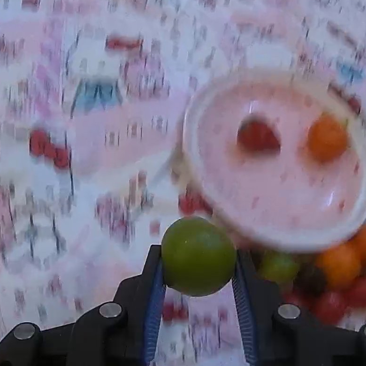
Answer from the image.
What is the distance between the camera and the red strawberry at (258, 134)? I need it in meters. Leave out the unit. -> 0.255
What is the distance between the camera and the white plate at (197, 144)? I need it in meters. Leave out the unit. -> 0.251
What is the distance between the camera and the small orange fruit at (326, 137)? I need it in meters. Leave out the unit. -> 0.262
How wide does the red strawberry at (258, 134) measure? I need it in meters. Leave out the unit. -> 0.038
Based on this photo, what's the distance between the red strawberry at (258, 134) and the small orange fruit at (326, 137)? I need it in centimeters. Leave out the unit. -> 7.1
